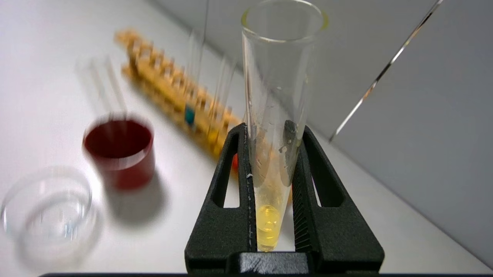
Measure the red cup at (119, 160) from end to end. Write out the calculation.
Real size: about 10.5 cm
Endpoints: (116, 115), (121, 189)
Apparent size = sqrt((121 - 116)^2 + (189 - 115)^2) = 74 px
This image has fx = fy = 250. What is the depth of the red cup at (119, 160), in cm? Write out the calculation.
Distance = focal length * real size / apparent size = 250 * 10.5 / 74 = 35.5 cm
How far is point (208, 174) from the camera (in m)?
0.413
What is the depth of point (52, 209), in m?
0.326
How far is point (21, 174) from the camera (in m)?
0.340
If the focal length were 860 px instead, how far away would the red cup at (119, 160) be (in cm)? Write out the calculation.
Distance = focal length * real size / apparent size = 860 * 10.5 / 74 = 122.0 cm
